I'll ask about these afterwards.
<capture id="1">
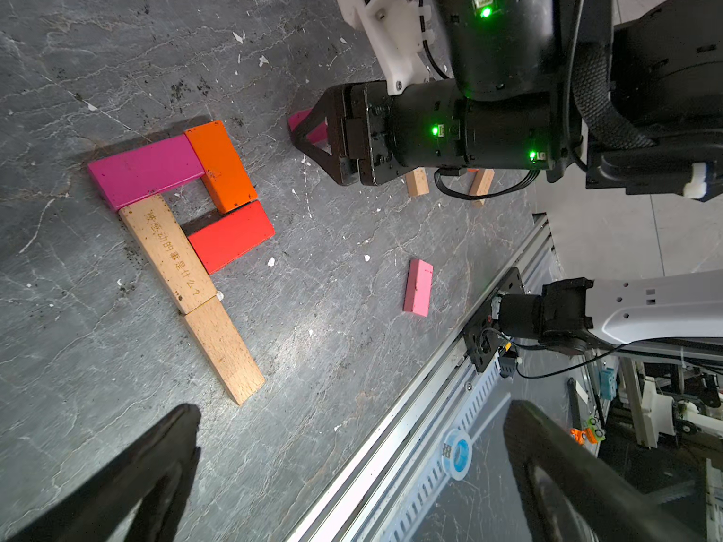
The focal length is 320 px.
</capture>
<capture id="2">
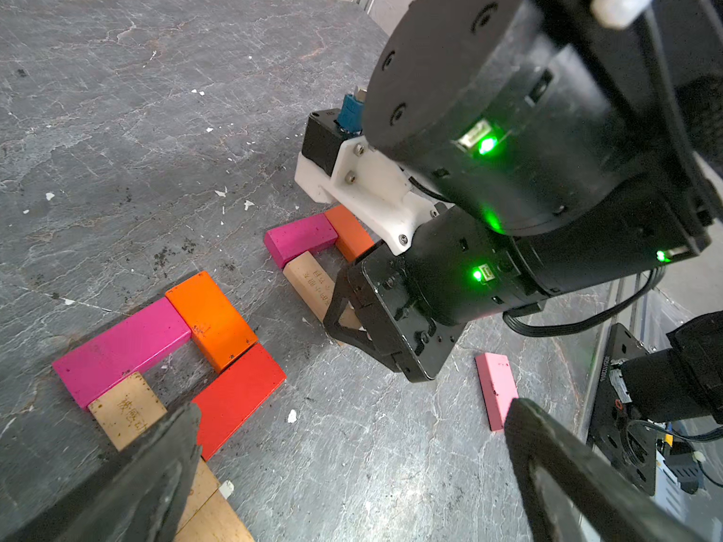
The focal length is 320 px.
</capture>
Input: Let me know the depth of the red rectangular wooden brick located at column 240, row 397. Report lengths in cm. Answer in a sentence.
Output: The range from the camera to the red rectangular wooden brick located at column 240, row 397 is 18.7 centimetres.
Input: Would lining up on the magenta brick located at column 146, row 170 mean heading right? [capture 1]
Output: No.
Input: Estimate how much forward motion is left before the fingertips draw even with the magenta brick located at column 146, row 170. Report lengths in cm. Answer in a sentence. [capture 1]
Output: The approach depth from the fingertips to the magenta brick located at column 146, row 170 is about 14.2 centimetres.
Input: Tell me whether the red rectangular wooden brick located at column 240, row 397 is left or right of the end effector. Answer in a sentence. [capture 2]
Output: To reach the red rectangular wooden brick located at column 240, row 397, the hand has to go left.
